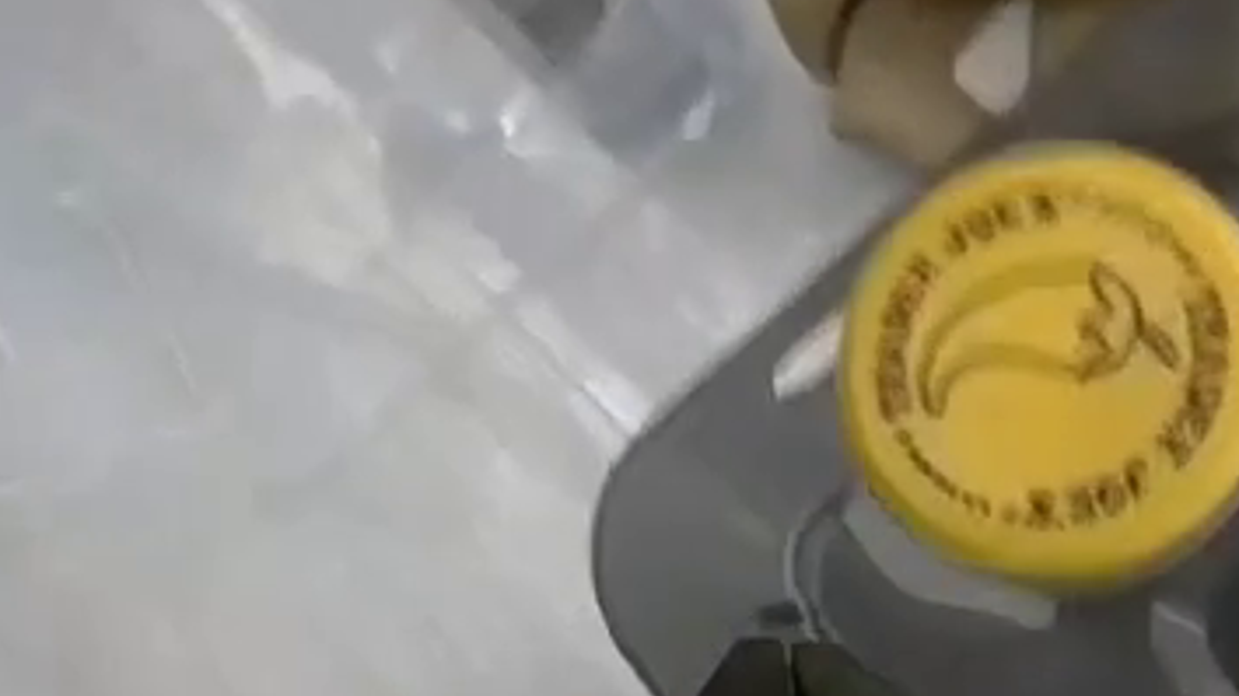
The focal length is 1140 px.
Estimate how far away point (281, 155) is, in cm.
30.4
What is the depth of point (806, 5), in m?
0.215
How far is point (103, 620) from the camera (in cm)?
31.2
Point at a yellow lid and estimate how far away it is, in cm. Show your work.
Location: (1058, 368)
Edges: (908, 524), (1224, 208)
Apparent size = sqrt((1224 - 908)**2 + (524 - 208)**2) = 447 px
Physical size ~ 4.7 cm
Depth = focal length * physical size / apparent size = 1140 * 4.7 / 447 = 12.0 cm
